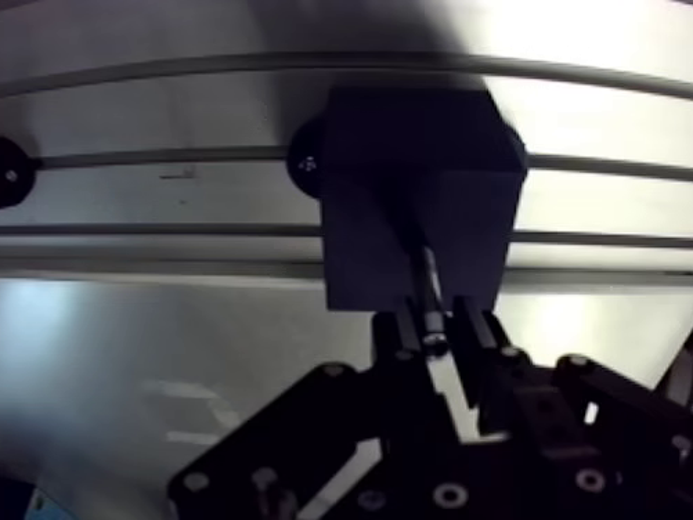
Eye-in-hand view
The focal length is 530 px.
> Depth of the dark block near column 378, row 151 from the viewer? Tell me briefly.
Maybe 7.6 inches.
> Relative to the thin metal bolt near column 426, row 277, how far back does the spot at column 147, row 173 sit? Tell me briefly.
Roughly 3.3 inches farther from the camera.
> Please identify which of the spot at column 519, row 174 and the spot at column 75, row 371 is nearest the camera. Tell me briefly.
The spot at column 519, row 174 is closest.
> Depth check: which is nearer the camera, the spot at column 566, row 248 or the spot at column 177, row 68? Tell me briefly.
The spot at column 177, row 68.
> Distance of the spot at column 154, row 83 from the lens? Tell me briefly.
It's roughly 9.3 inches from the lens.
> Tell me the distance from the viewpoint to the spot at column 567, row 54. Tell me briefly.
The depth is 8.5 inches.
